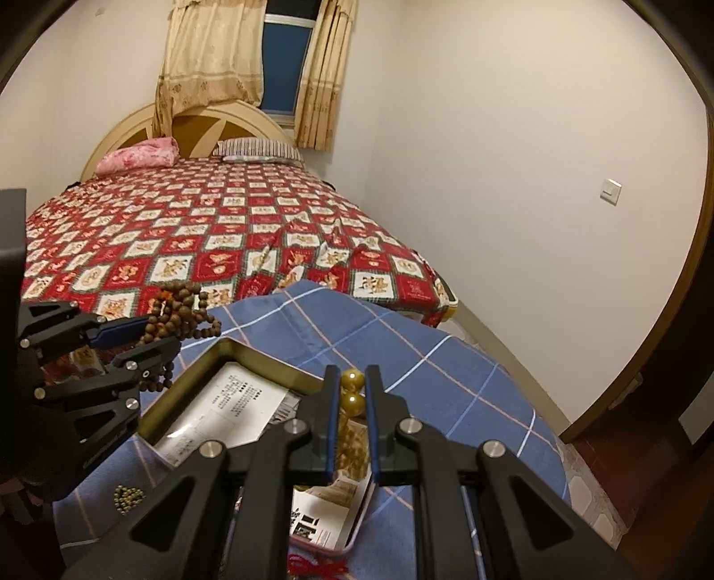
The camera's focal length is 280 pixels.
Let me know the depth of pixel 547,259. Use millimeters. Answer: 1014 millimeters
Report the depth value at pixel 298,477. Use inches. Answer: 2.4 inches
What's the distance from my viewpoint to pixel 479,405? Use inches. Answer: 12.3 inches
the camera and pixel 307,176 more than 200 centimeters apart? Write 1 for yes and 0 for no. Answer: 0
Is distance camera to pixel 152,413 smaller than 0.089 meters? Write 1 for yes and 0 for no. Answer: 0
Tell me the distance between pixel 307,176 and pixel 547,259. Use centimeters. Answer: 139.0 centimeters
